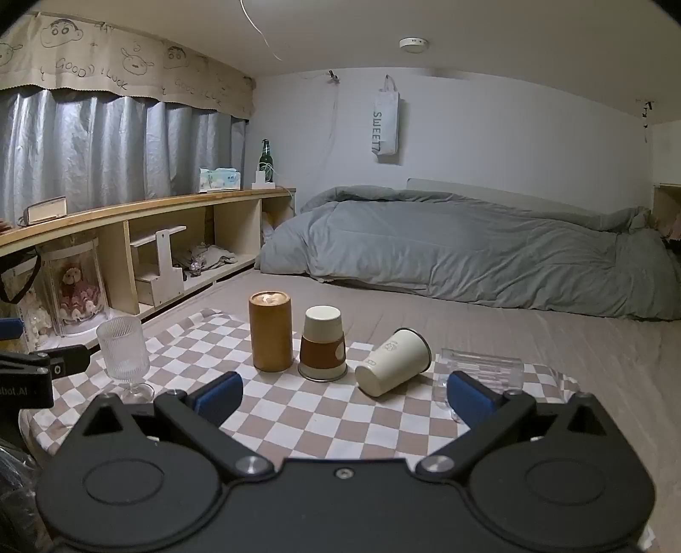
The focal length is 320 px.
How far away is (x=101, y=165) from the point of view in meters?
0.743

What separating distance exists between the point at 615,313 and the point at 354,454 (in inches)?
46.34

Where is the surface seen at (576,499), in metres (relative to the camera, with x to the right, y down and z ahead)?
(0.040, 0.036, 0.036)

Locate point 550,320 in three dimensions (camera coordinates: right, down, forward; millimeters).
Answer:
(683, 80, 920)

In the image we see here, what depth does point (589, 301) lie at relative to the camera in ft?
3.116

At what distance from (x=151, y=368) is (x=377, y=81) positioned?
1483mm

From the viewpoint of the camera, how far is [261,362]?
1.660ft

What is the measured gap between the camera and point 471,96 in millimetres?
1193

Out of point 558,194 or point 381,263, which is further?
point 558,194

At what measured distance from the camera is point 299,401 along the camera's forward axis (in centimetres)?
44.0

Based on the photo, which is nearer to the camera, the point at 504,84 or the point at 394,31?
the point at 394,31

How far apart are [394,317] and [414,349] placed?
455mm

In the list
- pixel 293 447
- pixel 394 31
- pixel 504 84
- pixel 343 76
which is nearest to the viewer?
pixel 293 447

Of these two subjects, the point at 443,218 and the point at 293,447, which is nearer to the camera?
the point at 293,447

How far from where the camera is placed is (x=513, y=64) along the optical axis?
95.9cm

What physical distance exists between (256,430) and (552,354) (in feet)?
2.422

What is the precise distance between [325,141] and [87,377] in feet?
4.592

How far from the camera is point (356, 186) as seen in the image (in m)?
1.388

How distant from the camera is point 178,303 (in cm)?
86.7

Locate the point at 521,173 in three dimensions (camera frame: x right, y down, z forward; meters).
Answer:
(0.805, -0.578, 1.253)

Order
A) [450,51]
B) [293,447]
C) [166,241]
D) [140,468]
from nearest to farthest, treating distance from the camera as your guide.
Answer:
[140,468], [293,447], [166,241], [450,51]

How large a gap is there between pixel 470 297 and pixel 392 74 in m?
1.104

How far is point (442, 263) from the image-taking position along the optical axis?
1.099 meters
